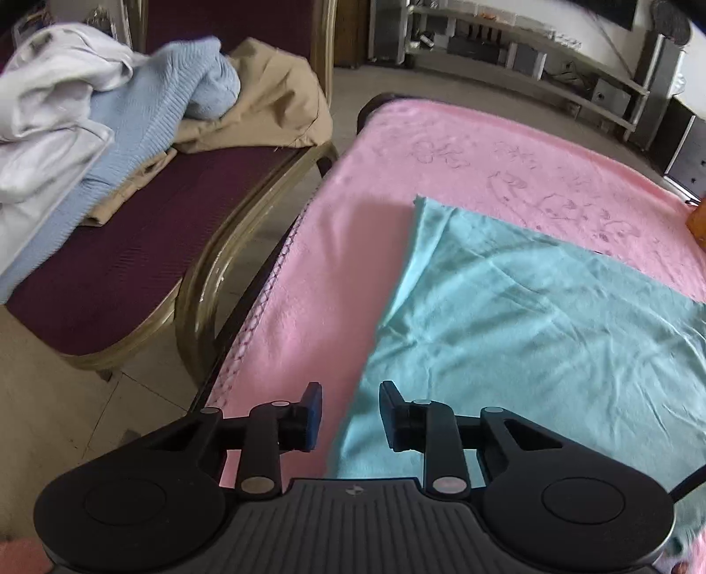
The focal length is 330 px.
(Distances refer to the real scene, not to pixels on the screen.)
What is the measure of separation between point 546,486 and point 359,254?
209 mm

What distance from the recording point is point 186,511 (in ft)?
0.159

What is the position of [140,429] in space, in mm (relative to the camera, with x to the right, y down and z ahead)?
(-410, 222, 506)

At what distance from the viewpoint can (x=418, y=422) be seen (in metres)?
0.101

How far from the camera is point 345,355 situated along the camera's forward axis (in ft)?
0.647

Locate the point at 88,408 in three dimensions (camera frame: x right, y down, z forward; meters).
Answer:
(-0.572, 0.204, 0.514)

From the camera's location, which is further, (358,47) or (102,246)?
(358,47)

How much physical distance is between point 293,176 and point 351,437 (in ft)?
0.787

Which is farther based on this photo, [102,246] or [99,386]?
[99,386]

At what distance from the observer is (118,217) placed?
7.28 inches

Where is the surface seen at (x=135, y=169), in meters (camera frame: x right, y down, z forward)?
(-0.160, -0.105, 0.184)

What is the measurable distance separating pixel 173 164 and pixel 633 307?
42.6 centimetres

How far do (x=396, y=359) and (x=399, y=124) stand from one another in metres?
0.337

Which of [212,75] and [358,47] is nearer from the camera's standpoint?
[212,75]

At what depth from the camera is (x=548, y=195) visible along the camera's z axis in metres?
0.311

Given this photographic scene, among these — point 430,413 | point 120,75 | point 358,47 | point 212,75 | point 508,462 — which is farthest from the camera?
point 358,47

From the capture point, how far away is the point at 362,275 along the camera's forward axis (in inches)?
9.12

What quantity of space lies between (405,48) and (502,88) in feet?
2.297

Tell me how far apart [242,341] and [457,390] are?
0.135 metres

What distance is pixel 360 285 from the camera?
227 mm

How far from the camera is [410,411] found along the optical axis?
0.105 m

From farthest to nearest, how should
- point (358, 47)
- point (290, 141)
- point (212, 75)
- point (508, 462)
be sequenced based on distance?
point (358, 47), point (290, 141), point (212, 75), point (508, 462)

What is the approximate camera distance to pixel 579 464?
0.059 m
